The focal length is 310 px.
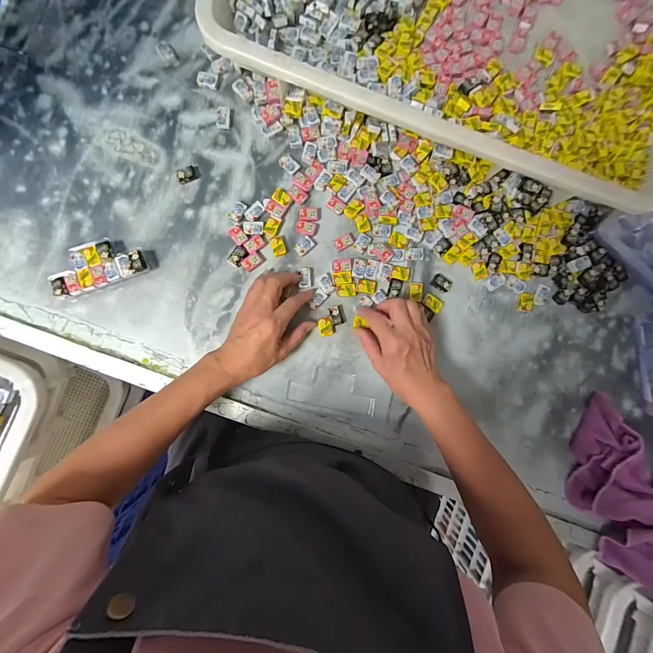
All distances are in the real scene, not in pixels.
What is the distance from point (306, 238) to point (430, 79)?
10.36 inches

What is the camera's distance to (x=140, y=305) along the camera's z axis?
0.419 metres

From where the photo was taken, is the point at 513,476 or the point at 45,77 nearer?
the point at 513,476

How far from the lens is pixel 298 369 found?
42.8 cm

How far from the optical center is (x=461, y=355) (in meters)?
0.439

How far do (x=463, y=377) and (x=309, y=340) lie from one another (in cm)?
22.6

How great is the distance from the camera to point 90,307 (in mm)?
419

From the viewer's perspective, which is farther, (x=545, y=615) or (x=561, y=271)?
(x=561, y=271)

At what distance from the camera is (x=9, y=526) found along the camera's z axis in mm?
239

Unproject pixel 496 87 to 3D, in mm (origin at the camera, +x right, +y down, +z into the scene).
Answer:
(228, -320, 413)

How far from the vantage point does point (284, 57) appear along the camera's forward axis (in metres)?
0.367

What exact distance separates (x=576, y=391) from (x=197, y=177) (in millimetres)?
611

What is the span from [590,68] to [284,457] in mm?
667

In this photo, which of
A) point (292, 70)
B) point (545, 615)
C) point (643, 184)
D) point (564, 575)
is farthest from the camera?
point (643, 184)

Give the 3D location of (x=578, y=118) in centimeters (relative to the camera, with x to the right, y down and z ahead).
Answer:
(34.5, -28.5, 42.1)

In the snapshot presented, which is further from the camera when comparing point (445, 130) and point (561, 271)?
point (561, 271)

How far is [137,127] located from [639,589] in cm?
91.6

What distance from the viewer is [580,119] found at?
1.372 feet

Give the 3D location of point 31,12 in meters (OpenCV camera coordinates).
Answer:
(-0.407, -0.434, 0.425)

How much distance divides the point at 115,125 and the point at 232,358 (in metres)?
0.370

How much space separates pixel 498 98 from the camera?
0.411m

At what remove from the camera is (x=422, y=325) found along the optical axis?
0.381 m

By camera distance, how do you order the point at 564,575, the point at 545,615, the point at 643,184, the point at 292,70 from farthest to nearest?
the point at 643,184 → the point at 292,70 → the point at 564,575 → the point at 545,615
